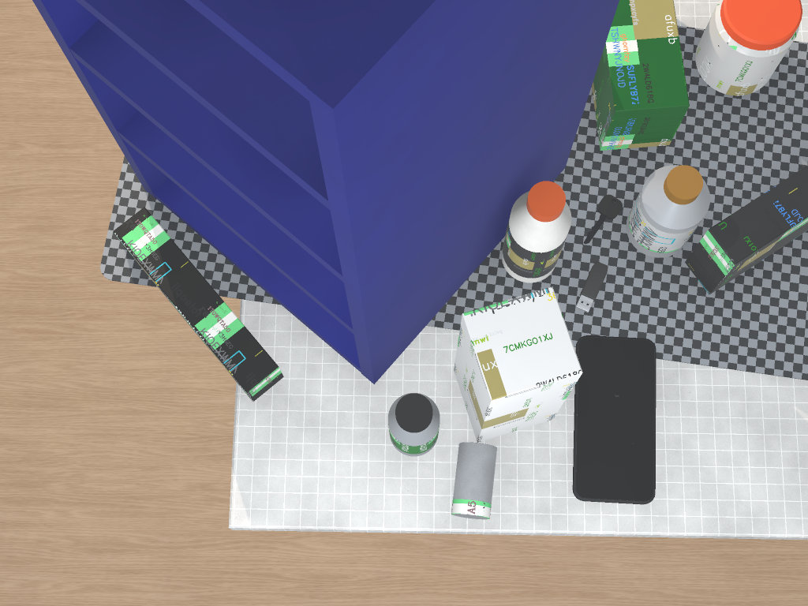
(1) How far does the battery near (474, 480) lie from the point of view of this shot?
1: 75 centimeters 2: 106 centimeters
Solution: 2
(2) Which of the spot at pixel (65, 207) or the key near (605, 213) is the shorter distance from the camera?
1: the key near (605, 213) 2: the spot at pixel (65, 207)
Solution: 1
(3) The phone near (615, 420) is how far from the camera?
1: 226 centimeters 2: 53 centimeters 3: 110 centimeters
Solution: 3
(4) does the camera sit more than 200 centimeters from the USB stick near (592, 286)
1: Yes 2: No
Solution: 2
(5) Estimate depth: the spot at pixel (179, 268).
1: 28 centimeters 2: 14 centimeters 3: 110 centimeters 4: 55 centimeters
Solution: 3
(6) Is the spot at pixel (222, 510) farther from the camera than the spot at pixel (644, 52)?
1: No 2: Yes
Solution: 2
(7) How far from the USB stick near (592, 286) is the spot at pixel (179, 268)?
1: 36 centimeters 2: 25 centimeters
Solution: 1
(8) How far apart, point to point, are the key near (605, 213) and the spot at pixel (159, 372)?
1: 73 centimeters 2: 110 centimeters
Solution: 2
